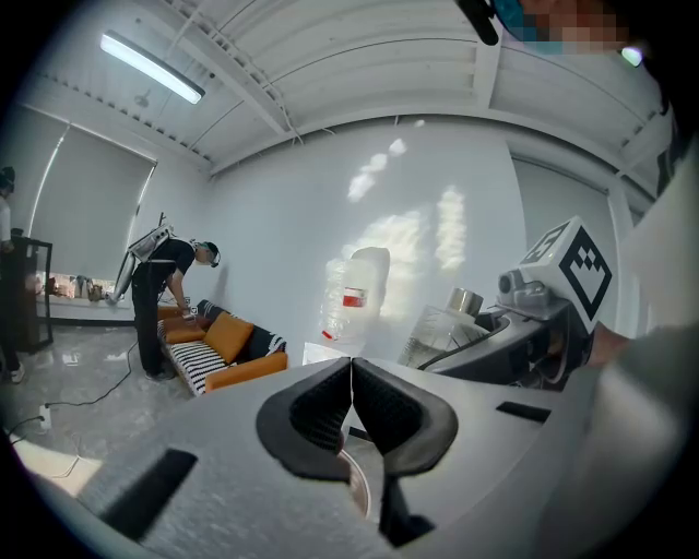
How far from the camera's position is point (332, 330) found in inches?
34.89

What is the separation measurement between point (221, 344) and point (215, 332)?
184mm

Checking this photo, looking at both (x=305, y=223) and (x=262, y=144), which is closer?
(x=305, y=223)

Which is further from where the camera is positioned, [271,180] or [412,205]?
[271,180]

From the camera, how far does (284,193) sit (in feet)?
5.015

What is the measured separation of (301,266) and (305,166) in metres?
1.071

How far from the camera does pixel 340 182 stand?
130.4 cm

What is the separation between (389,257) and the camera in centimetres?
109.4

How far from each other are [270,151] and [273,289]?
188.7cm

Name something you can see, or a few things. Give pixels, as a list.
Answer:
- jar (441, 332)

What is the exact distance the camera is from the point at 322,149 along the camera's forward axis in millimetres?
1438

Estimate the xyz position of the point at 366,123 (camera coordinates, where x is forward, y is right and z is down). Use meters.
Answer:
(1.301, 0.171, -1.547)

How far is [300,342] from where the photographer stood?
1259mm

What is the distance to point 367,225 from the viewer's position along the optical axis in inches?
46.23

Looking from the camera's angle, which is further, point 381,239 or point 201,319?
point 201,319

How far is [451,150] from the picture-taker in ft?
3.269

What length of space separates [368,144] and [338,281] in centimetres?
130.8

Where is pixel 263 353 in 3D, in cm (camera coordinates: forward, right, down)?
(123.4, -73.0, 65.5)
